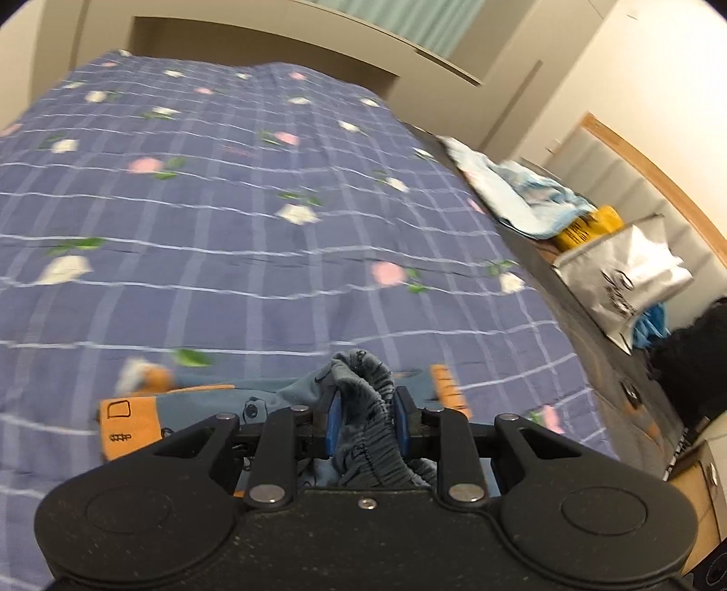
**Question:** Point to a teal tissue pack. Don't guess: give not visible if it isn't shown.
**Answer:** not visible

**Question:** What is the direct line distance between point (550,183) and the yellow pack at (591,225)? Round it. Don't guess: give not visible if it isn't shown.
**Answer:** I get 24 centimeters.

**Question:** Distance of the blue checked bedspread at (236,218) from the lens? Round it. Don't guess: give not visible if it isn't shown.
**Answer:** Maybe 37 centimeters.

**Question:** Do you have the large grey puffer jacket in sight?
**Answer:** No.

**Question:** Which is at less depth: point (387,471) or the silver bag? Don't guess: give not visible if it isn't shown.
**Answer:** That would be point (387,471).

